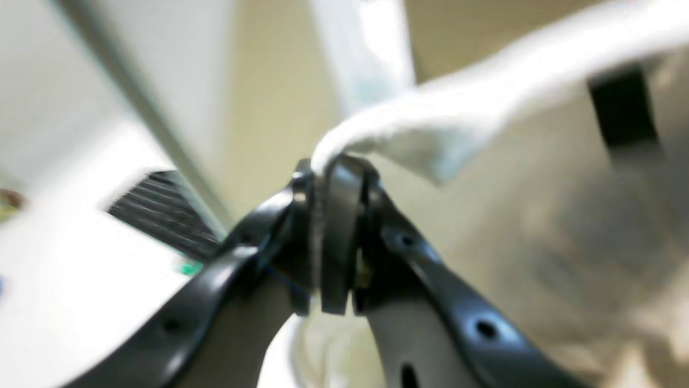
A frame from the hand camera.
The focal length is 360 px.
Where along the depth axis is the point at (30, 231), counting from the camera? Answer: About 73.9 cm
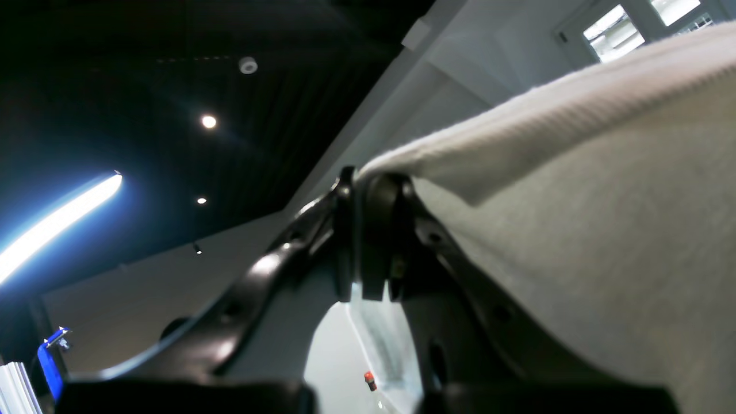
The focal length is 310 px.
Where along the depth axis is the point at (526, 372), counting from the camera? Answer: About 5.0 cm
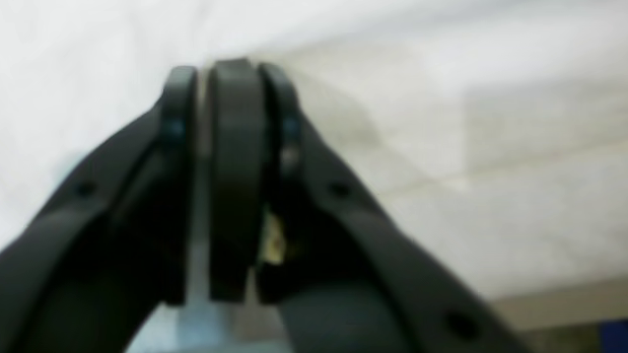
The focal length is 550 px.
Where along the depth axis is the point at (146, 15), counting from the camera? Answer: About 12.4 cm
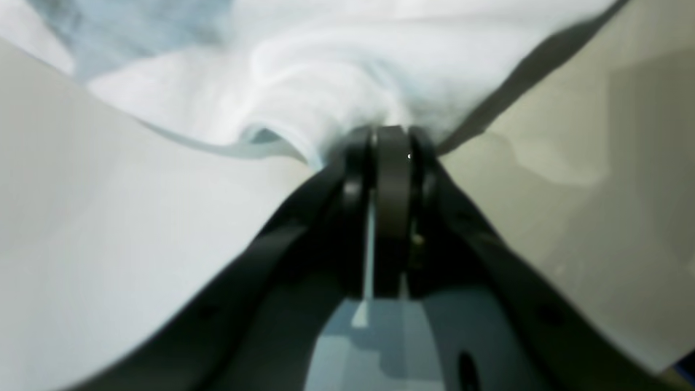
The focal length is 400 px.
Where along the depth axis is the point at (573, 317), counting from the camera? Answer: About 5.9 cm
